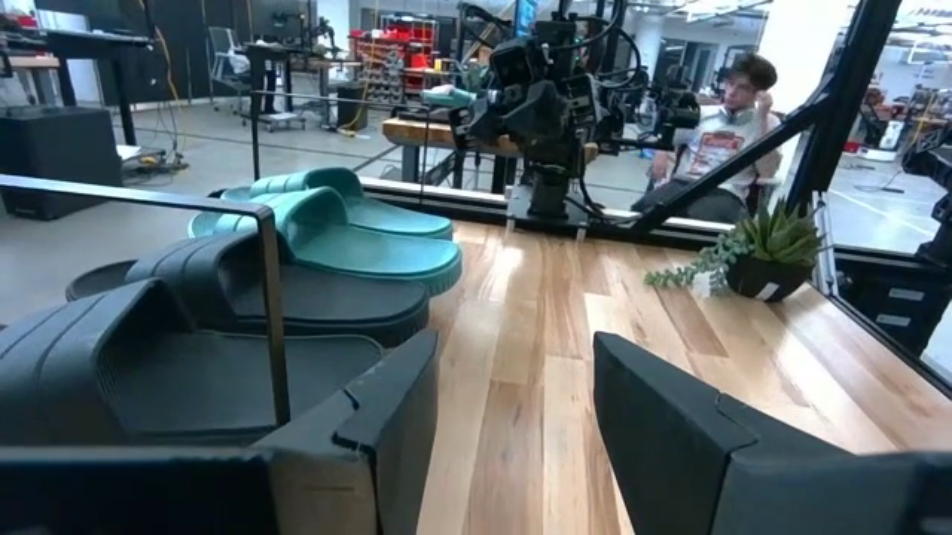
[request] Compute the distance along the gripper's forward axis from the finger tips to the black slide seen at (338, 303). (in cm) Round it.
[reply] 21 cm forward.
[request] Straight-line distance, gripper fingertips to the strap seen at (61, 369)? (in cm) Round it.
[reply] The fingertips are 22 cm from the strap seen at (61, 369).
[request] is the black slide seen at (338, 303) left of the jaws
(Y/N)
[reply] Y
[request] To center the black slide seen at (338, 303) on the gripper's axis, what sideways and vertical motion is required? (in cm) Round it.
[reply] The sideways and vertical offset from the gripper's axis to the black slide seen at (338, 303) is 11 cm left and 8 cm down.
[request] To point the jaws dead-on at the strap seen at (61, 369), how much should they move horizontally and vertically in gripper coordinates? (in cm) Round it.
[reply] In the end effector's frame, pointing the fingers straight at the strap seen at (61, 369) calls for a shift of 20 cm left and 6 cm down.
